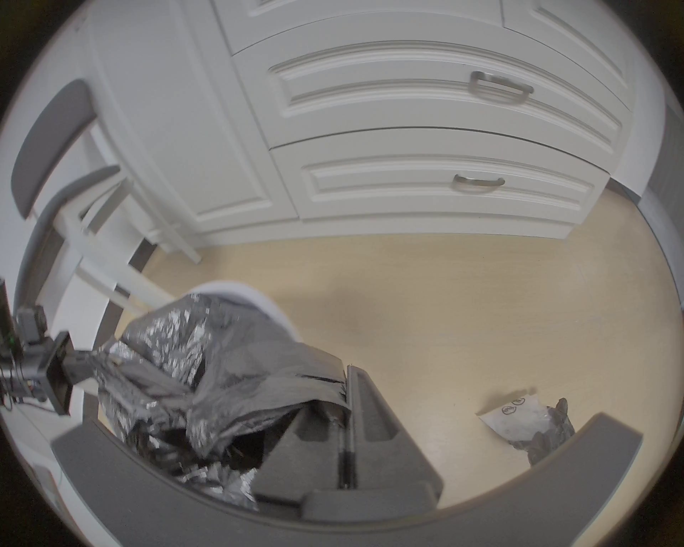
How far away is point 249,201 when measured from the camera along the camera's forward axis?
0.410 metres

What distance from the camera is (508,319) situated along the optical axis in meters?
0.289

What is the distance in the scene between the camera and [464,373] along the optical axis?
0.264 meters

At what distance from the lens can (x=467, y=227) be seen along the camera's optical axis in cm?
40.1

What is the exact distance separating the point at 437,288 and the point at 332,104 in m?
0.390

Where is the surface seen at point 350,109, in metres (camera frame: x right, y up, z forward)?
(0.013, 0.255, 0.228)

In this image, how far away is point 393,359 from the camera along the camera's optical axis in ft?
1.015

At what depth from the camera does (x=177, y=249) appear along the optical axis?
2.149 ft

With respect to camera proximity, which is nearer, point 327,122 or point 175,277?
point 327,122

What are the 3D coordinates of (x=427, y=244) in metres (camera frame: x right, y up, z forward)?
(0.211, 0.073, 0.428)

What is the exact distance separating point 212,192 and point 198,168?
72 millimetres

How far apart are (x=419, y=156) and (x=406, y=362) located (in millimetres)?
366

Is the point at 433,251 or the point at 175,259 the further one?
the point at 175,259

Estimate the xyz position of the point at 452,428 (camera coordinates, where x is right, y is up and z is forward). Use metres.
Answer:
(0.183, -0.254, 0.220)

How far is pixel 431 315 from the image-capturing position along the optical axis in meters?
0.336

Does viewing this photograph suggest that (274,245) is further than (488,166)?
Yes

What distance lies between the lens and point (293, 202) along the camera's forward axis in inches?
16.01

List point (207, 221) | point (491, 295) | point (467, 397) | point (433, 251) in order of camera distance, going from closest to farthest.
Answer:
point (467, 397) < point (491, 295) < point (433, 251) < point (207, 221)

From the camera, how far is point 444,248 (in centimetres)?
41.1

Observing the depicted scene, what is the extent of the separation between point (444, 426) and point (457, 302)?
232mm

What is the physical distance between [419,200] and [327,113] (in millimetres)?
244

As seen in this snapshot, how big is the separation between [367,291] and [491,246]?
340mm

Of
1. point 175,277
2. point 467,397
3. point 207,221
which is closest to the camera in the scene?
point 467,397
